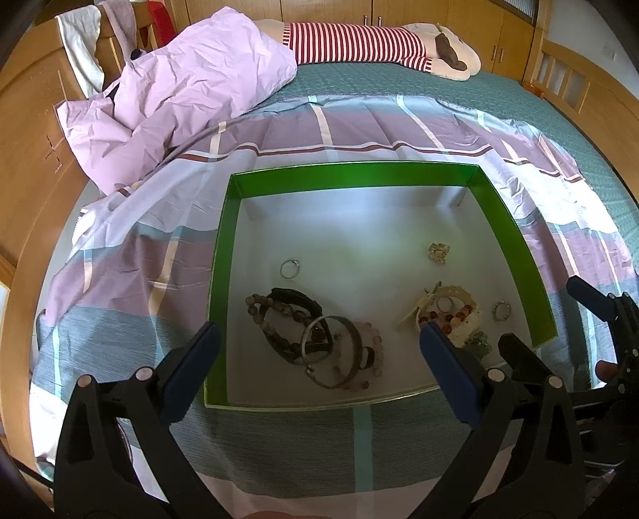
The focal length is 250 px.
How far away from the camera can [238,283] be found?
0.216 m

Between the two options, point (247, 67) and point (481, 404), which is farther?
point (247, 67)

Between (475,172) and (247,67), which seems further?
(247,67)

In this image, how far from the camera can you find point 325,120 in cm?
40.3

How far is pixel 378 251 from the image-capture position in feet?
0.828

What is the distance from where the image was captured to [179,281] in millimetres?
238

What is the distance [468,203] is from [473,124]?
304 millimetres

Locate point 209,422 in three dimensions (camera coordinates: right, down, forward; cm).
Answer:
(-9.8, 14.9, 16.4)

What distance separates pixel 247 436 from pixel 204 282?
0.161 meters

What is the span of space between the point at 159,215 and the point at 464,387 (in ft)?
1.174

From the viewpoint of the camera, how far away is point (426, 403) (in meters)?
0.171

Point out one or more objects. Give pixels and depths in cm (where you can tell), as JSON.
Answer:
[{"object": "thin silver ring", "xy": [290, 268]}, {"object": "gold trinket", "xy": [438, 252], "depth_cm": 24.0}, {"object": "green box", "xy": [224, 248], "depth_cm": 19.1}, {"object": "red-striped shirt", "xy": [380, 44]}, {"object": "pink duvet", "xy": [188, 92], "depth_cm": 35.0}]

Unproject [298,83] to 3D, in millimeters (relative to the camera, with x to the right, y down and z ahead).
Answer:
(-57, -458, 539)

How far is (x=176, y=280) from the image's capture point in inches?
9.34

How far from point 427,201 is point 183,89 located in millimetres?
483

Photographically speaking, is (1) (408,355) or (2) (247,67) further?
(2) (247,67)

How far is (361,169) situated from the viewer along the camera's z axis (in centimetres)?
22.8

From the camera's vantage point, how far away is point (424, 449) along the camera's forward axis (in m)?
0.148
